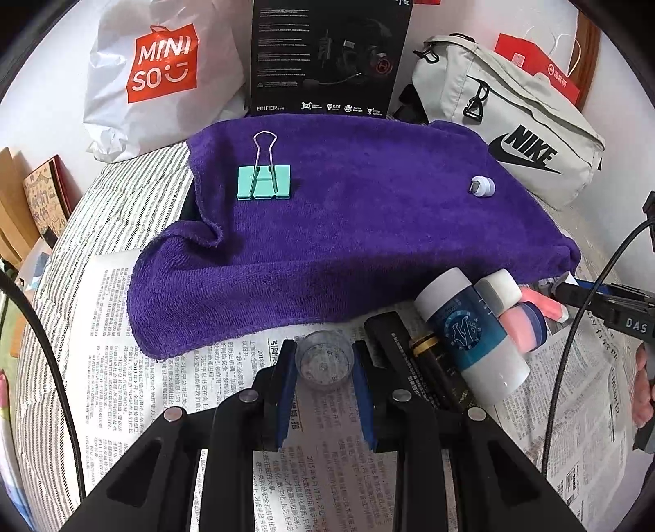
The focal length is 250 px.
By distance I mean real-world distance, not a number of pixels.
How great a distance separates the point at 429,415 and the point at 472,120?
0.377m

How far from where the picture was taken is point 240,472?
0.046m

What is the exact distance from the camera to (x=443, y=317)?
0.386 ft

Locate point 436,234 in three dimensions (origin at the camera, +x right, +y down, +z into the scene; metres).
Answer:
(0.089, -0.039, 0.182)

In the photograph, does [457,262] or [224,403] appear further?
[457,262]

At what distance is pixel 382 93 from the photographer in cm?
29.0

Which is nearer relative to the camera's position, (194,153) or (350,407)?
(350,407)

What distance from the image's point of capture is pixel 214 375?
11.4 centimetres

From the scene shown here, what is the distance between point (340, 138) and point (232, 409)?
0.875ft

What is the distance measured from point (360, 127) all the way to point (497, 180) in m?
0.179

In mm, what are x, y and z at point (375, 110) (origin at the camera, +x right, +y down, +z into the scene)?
(80, -269, 316)

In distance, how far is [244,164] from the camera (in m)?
0.210

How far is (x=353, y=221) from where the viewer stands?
17.8cm

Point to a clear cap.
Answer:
(324, 360)

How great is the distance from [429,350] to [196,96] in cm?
33.1

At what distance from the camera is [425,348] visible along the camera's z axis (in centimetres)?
11.5

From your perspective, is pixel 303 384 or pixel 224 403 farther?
pixel 303 384

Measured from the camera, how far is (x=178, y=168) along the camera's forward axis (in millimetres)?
220
